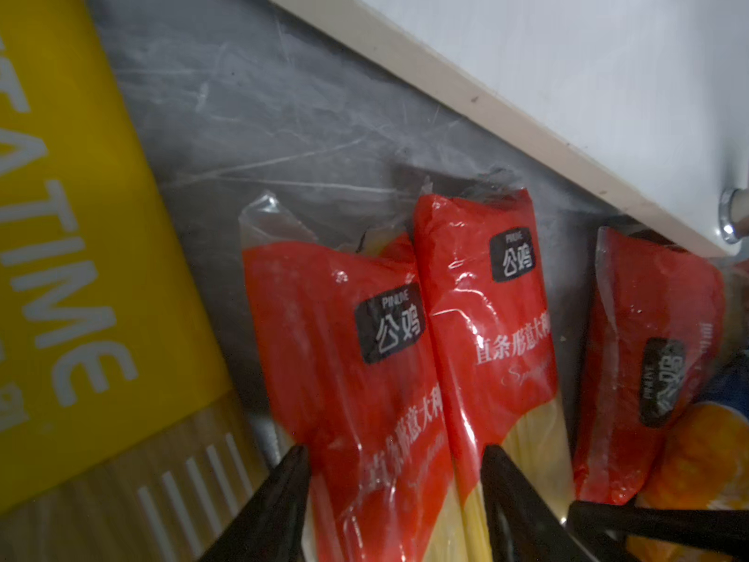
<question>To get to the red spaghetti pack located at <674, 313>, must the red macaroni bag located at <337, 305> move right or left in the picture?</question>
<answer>right</answer>
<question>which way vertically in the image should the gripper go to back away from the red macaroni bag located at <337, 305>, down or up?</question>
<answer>down</answer>
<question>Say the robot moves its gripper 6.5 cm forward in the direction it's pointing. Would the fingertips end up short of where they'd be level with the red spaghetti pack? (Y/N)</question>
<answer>Y</answer>
